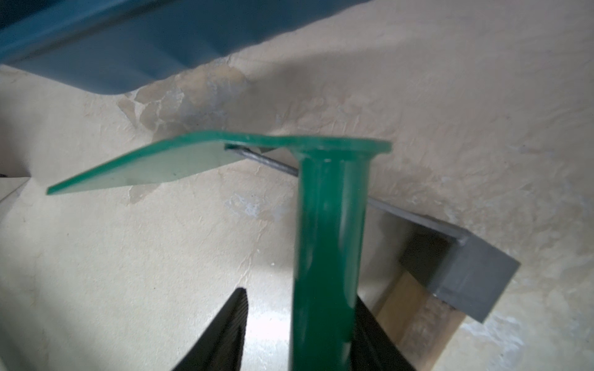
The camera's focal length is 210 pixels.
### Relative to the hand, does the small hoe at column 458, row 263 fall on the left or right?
right

